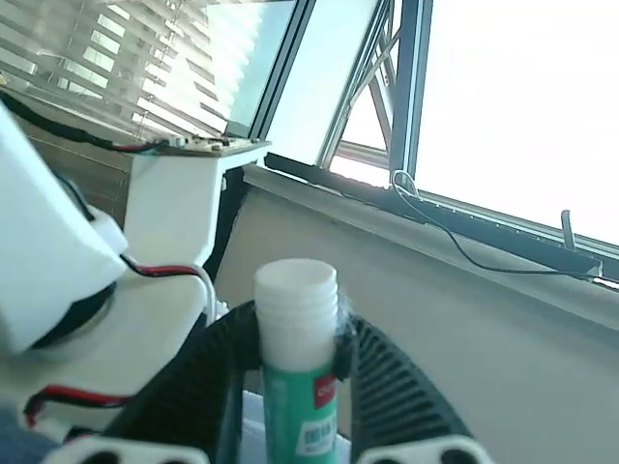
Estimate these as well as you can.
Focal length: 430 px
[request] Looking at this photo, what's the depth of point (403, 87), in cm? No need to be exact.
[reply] ~91 cm
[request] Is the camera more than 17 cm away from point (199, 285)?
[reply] no
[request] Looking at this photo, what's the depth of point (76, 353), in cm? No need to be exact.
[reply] ~11 cm
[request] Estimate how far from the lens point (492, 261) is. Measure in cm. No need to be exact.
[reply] ~42 cm
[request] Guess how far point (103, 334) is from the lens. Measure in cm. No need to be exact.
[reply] ~11 cm
